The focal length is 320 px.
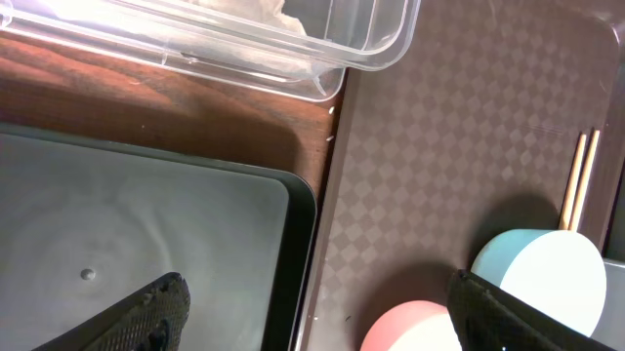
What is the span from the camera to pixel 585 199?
321 millimetres

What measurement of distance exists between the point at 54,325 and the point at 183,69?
18.8cm

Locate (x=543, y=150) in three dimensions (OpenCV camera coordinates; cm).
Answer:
(22.0, -2.5, 30.2)

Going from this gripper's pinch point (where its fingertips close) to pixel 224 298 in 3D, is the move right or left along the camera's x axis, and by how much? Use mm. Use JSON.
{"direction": "left", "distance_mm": 65}

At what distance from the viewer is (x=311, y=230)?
211 mm

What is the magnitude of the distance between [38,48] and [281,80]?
14.8 centimetres

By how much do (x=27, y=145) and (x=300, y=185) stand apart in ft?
0.554

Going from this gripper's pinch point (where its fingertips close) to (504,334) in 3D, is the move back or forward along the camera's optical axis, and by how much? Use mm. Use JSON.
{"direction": "back", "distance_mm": 26}

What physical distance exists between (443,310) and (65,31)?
1.065ft

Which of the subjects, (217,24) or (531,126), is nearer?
(217,24)

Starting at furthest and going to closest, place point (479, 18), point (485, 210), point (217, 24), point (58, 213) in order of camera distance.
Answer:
point (485, 210), point (479, 18), point (58, 213), point (217, 24)

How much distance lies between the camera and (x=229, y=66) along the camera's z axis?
21.9 centimetres

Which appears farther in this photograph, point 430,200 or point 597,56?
point 597,56

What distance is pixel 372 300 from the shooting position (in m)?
0.266

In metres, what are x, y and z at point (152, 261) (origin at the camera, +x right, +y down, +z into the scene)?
(-0.111, 0.059, 0.217)

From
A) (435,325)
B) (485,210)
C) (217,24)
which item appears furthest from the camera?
(485,210)

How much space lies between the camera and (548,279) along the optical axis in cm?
27.3

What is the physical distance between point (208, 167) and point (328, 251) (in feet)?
0.365

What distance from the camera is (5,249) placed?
0.635 feet

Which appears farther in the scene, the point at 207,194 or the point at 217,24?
the point at 207,194

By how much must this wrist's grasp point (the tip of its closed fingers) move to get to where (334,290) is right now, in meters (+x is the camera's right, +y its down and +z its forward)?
(0.017, 0.058, 0.160)

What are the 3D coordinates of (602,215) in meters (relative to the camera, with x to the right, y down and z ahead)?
(0.300, 0.041, 0.327)

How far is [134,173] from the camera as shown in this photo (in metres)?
0.209

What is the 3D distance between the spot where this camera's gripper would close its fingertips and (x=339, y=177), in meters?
0.156

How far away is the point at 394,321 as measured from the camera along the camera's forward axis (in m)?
0.246

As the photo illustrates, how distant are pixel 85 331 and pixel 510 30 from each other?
0.347m

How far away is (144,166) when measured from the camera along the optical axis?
21.0cm
